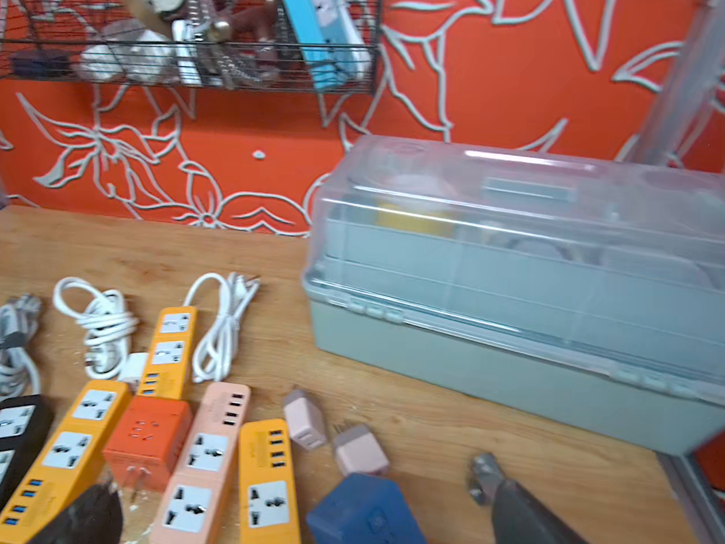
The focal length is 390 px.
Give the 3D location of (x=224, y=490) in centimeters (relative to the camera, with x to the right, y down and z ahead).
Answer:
(-12.8, 18.7, 33.4)

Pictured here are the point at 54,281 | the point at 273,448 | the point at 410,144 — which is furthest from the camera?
the point at 54,281

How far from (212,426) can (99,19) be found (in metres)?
0.592

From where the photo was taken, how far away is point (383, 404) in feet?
1.502

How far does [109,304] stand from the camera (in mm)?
494

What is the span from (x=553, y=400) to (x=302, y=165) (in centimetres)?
49.6

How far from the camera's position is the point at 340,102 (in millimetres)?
623

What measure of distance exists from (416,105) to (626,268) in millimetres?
363

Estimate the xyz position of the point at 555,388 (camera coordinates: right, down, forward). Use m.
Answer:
(0.192, 0.111, 0.427)

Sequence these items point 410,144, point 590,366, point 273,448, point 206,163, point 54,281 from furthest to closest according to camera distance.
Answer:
point 206,163 > point 54,281 > point 410,144 > point 590,366 > point 273,448

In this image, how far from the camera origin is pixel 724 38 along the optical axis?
50.9 cm

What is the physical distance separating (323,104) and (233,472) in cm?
51.4

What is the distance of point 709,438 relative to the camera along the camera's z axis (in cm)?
42.0

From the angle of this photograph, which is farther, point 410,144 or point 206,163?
point 206,163

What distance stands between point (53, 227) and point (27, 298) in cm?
27.1

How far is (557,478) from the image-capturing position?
41.6 cm

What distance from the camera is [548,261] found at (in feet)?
1.286

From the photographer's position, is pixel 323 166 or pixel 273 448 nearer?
pixel 273 448

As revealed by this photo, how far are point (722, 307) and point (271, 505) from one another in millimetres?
415

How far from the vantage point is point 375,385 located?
0.479 m

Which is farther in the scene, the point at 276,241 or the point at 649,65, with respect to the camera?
the point at 276,241

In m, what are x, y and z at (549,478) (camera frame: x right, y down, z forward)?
(0.182, 0.192, 0.414)

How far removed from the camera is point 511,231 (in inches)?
15.16
